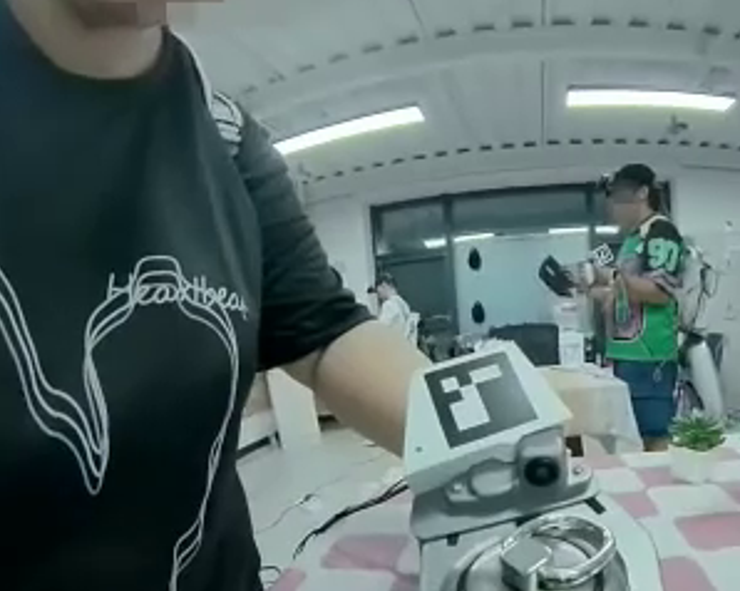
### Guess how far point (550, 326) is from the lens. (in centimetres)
About 222.7 cm from the camera.

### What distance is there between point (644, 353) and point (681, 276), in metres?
That's roughly 0.351 m.

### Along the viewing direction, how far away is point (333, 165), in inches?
Maybe 176.7 in.

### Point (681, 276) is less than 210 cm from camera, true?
yes

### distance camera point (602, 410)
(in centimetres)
Looks like 108.3 cm.

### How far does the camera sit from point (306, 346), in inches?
Roughly 15.7 in from the viewpoint.

